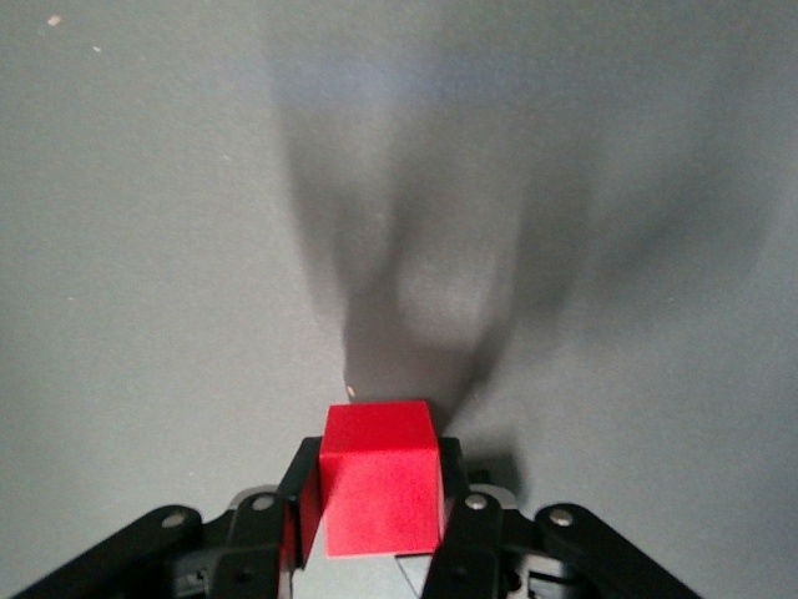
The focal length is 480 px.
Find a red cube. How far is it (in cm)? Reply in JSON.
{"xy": [380, 456], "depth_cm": 14.1}
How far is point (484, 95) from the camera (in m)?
0.125
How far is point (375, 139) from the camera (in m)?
0.133
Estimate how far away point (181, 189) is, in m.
0.147
